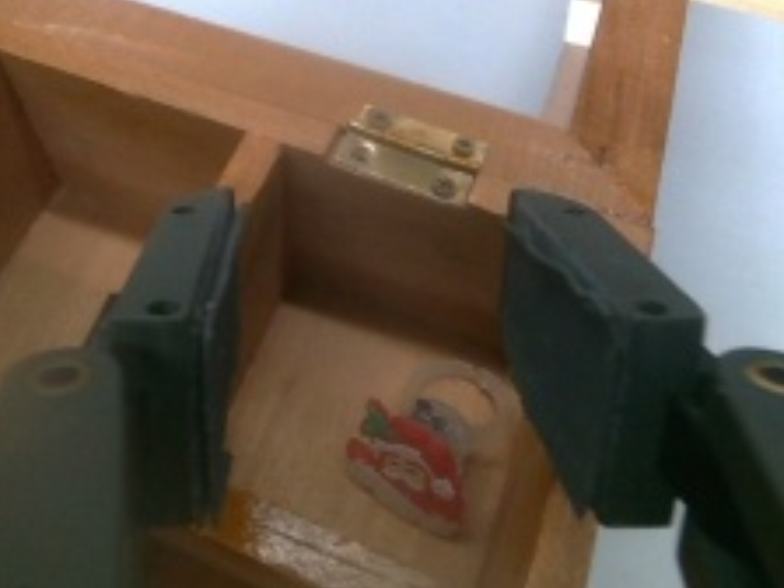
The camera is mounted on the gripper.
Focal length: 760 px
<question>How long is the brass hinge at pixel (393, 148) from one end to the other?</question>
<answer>25 mm</answer>
